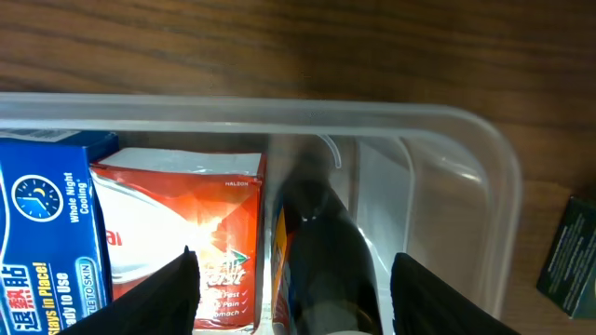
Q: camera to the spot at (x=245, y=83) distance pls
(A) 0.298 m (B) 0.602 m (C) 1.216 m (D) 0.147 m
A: (D)
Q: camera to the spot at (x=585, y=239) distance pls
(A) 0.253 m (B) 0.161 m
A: (B)
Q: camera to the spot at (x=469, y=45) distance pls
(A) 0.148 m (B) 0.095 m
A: (A)
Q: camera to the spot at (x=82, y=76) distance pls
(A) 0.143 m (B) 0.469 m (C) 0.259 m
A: (A)
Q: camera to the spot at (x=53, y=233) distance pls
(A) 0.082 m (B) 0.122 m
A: (B)
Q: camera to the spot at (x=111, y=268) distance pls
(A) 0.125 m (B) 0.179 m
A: (A)
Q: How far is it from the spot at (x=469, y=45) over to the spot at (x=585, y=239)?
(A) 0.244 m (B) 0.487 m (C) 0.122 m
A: (C)
